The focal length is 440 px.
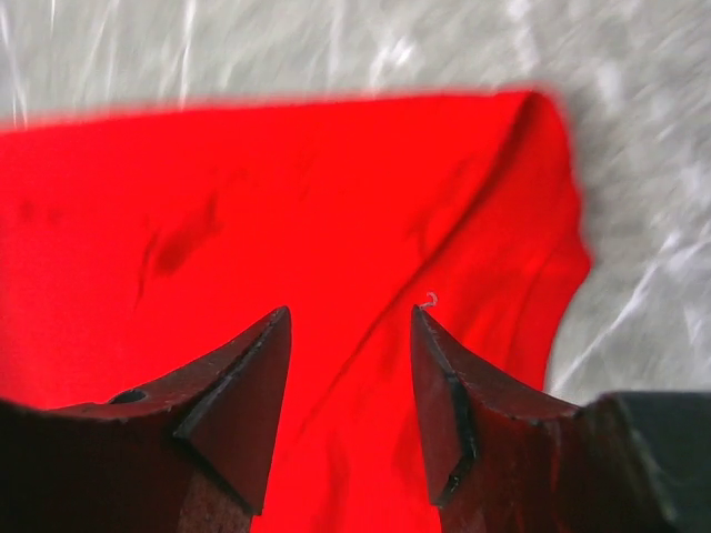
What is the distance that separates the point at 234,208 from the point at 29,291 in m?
0.266

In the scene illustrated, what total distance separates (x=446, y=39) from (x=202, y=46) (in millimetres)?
162

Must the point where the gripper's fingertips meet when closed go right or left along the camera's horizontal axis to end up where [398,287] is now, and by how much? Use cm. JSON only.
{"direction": "right", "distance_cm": 2.3}

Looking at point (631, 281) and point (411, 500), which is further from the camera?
point (411, 500)

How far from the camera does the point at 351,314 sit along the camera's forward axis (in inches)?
9.87

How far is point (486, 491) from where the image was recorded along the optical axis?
6.2 cm

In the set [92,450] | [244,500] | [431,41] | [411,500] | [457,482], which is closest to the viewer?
[92,450]

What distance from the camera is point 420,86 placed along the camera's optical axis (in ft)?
0.736

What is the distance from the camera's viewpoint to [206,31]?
27.8 centimetres

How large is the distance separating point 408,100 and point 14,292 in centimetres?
41.5

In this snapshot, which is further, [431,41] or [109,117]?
[109,117]

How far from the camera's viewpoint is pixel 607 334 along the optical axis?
0.664 feet

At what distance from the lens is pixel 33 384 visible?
1.362 feet

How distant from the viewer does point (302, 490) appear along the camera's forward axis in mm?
281

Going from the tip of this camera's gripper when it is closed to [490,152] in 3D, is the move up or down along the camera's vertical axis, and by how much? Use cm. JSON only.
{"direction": "up", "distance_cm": 7.1}

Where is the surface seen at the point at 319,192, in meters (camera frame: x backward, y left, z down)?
(-0.250, 0.026, -0.041)

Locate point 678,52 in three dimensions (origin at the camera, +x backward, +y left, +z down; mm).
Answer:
(-178, -129, -87)

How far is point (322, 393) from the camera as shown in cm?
26.5

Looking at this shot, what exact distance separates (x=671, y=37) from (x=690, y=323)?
121 mm

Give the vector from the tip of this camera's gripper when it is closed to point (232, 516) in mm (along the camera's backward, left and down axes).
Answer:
(62, 21, 33)

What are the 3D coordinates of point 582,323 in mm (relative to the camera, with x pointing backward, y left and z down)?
(-206, -104, 28)

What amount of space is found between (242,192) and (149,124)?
9.7 cm

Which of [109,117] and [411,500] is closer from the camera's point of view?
[411,500]

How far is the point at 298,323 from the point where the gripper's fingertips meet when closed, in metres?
0.125

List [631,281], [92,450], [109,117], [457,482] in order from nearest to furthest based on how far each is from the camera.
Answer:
[92,450], [457,482], [631,281], [109,117]

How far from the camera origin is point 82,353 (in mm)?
375

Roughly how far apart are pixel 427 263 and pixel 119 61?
0.273 metres
